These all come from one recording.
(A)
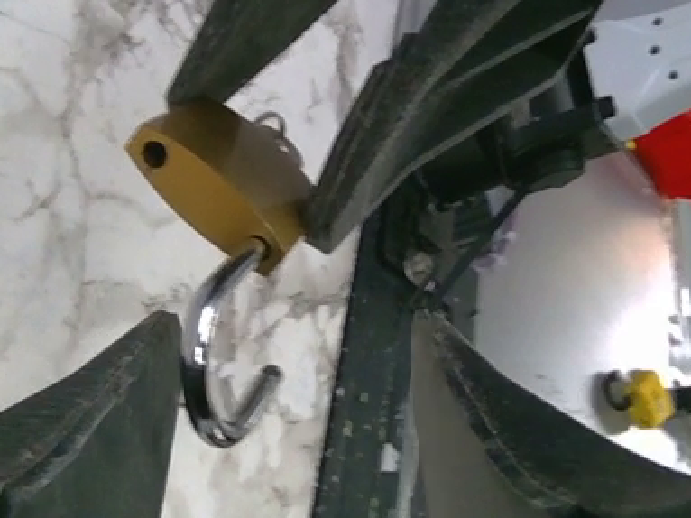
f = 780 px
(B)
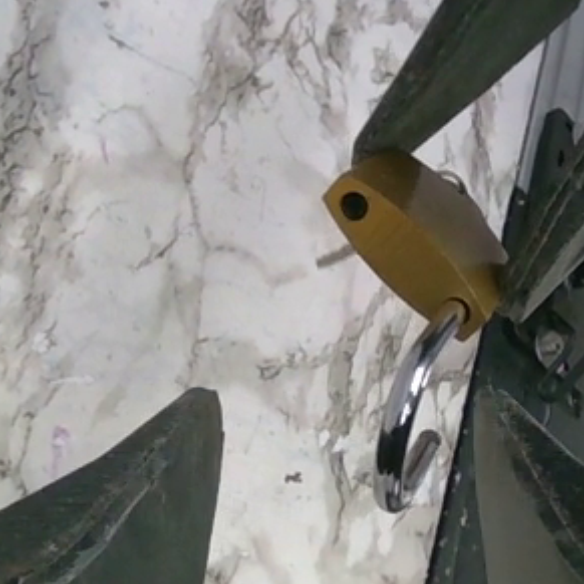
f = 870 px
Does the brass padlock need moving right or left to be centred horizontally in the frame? left
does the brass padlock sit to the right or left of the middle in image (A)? left
